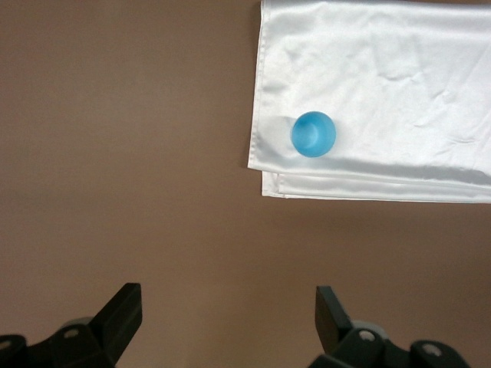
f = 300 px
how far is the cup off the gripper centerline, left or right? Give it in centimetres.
Right by 11.6 cm.
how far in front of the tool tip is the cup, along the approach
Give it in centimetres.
33.2 cm.
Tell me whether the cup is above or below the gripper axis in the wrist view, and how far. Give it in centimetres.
Up by 12.0 cm.
